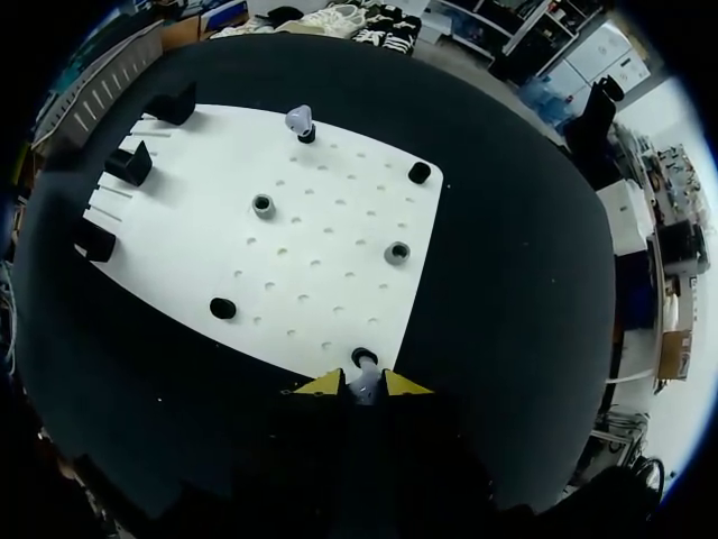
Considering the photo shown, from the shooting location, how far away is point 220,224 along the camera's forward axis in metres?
0.12

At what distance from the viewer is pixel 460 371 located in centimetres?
14.4

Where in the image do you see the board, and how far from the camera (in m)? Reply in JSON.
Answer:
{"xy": [325, 241], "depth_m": 0.131}

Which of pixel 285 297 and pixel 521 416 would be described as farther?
pixel 521 416

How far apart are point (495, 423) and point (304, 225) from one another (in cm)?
20.5

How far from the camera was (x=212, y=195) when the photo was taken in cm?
12.0

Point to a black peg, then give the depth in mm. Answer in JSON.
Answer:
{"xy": [362, 357], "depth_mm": 122}

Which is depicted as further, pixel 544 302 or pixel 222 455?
pixel 544 302

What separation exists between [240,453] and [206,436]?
2.5 centimetres

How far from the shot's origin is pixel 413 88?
0.583ft

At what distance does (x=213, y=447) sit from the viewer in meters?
0.10

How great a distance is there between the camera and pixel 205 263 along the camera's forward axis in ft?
0.38

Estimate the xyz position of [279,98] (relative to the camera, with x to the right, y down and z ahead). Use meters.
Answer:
(-0.071, -0.156, 0.147)

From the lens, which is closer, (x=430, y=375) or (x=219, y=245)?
(x=219, y=245)

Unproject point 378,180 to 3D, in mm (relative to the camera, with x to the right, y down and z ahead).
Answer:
(9, -66, 143)

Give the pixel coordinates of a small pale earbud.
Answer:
[361, 390]

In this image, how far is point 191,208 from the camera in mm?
116

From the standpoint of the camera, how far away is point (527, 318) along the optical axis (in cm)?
16.3

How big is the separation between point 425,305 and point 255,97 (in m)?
0.22
